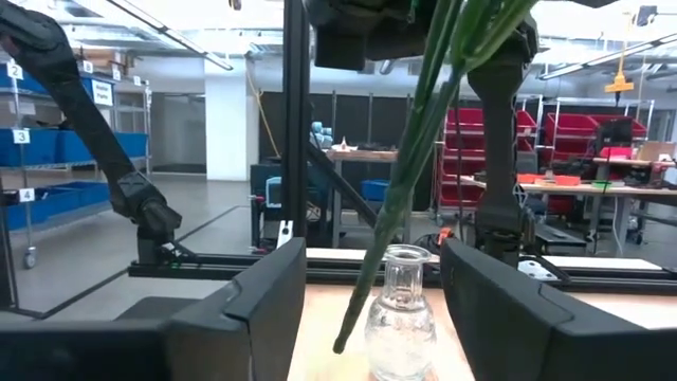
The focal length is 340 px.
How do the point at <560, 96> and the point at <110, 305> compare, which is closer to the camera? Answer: The point at <110, 305>.
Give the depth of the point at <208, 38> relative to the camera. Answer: ~4.81 m.
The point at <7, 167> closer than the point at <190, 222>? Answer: Yes.
